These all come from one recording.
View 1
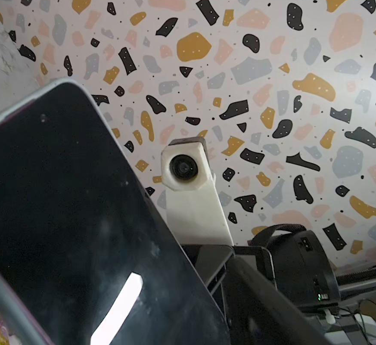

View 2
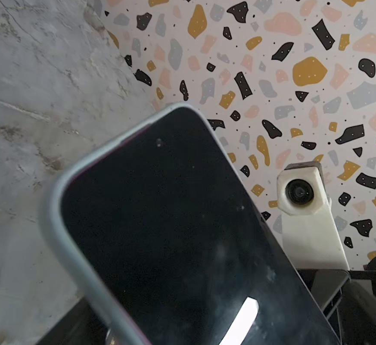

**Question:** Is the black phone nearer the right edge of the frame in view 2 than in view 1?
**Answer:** Yes.

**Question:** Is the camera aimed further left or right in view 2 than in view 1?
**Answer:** Left.

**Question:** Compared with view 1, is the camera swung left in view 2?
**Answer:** Yes.

